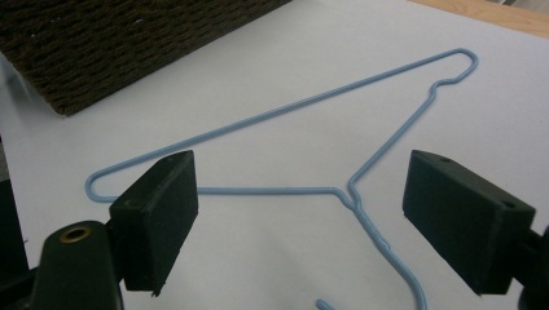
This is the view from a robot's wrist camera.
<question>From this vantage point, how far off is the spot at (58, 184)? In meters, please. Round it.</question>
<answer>0.25 m</answer>
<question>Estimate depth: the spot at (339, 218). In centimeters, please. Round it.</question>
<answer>20 cm</answer>
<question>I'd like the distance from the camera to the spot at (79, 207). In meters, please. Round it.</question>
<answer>0.23 m</answer>
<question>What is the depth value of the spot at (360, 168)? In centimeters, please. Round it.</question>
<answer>22 cm</answer>
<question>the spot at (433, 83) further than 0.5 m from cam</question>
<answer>No</answer>
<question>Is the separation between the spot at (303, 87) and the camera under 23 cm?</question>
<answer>No</answer>
